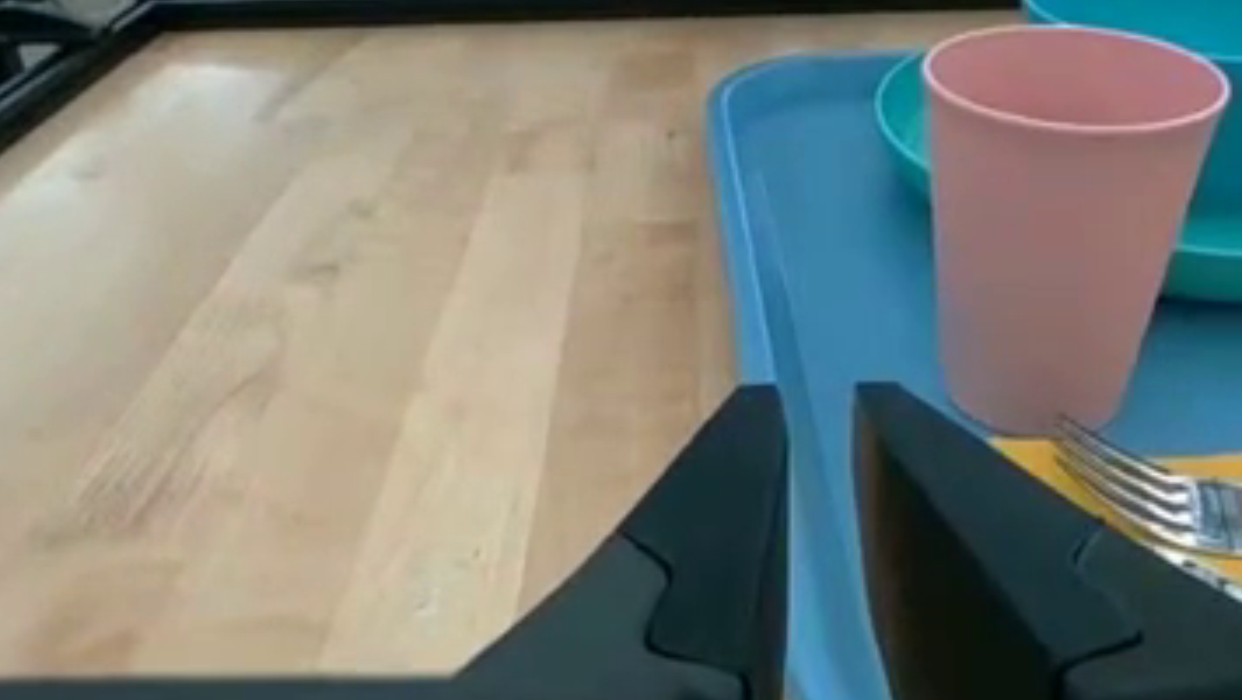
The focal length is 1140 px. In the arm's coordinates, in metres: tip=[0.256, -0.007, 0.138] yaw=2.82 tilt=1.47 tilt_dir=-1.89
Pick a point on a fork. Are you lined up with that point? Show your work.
Fork: at (1208, 512)
Spot straight below the gripper: below the picture
Offset right in the picture ≈ 0.126 m
Offset up in the picture ≈ 0.154 m
Picture right, in the arm's axes = (cos(yaw), sin(yaw)) = (cos(2.82), sin(2.82)) = (-0.949, 0.316)
Picture up, in the arm's axes = (-sin(yaw), cos(yaw)) = (-0.316, -0.949)
Move = offset right · picture right + offset up · picture up = 0.126 · (-0.949, 0.316) + 0.154 · (-0.316, -0.949) = (-0.168, -0.106) m
Target = tip + move = (0.256, -0.007) + (-0.168, -0.106) = (0.088, -0.113) m
Distance to move = √((-0.168)² + (-0.106)²) = 0.199 m
Lined up (within 0.02 m)? 0.199 ≥ 0.02, so no
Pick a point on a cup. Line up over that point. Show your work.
Cup: at (1054, 320)
Spot straight below the gripper: below the picture
Offset right in the picture ≈ 0.090 m
Offset up in the picture ≈ 0.194 m
Picture right, in the arm's axes = (cos(yaw), sin(yaw)) = (cos(2.82), sin(2.82)) = (-0.949, 0.316)
Picture up, in the arm's axes = (-sin(yaw), cos(yaw)) = (-0.316, -0.949)
Move = offset right · picture right + offset up · picture up = 0.090 · (-0.949, 0.316) + 0.194 · (-0.316, -0.949) = (-0.147, -0.156) m
Target = tip + move = (0.256, -0.007) + (-0.147, -0.156) = (0.109, -0.163) m
Distance to move = √((-0.147)² + (-0.156)²) = 0.214 m
Lined up before the move (within 0.02 m)? 0.214 ≥ 0.02, so no
